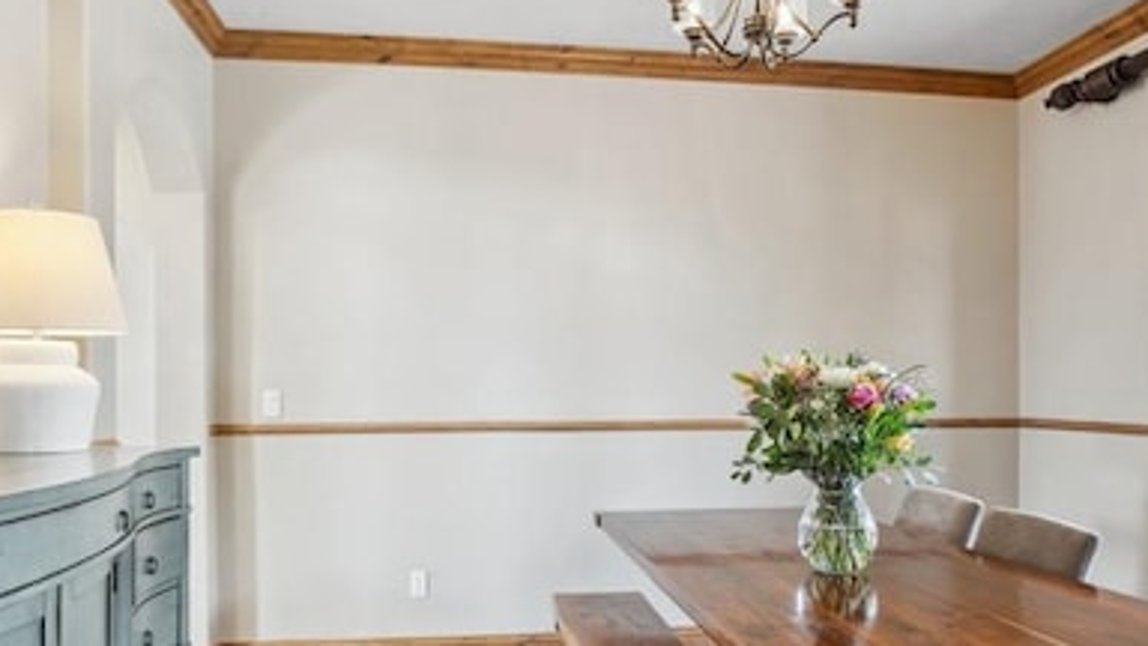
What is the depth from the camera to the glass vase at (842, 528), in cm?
210.5
